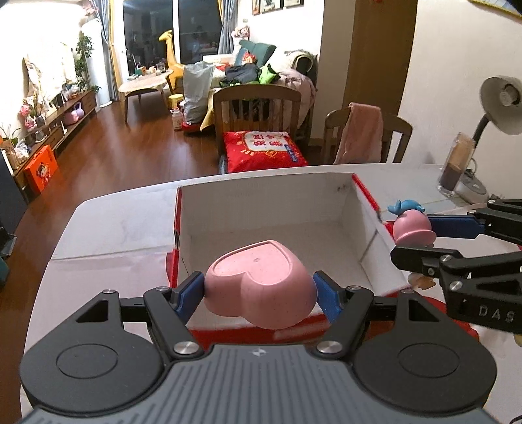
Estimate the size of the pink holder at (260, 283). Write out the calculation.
Physical size ≈ 6.4 cm
Opposite edges: (209, 267), (316, 298)
Size in pixels = sqrt((316 - 209)^2 + (298 - 267)^2) = 111 px
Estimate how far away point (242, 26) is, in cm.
340.5
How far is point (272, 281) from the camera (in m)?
0.12
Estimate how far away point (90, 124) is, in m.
2.90
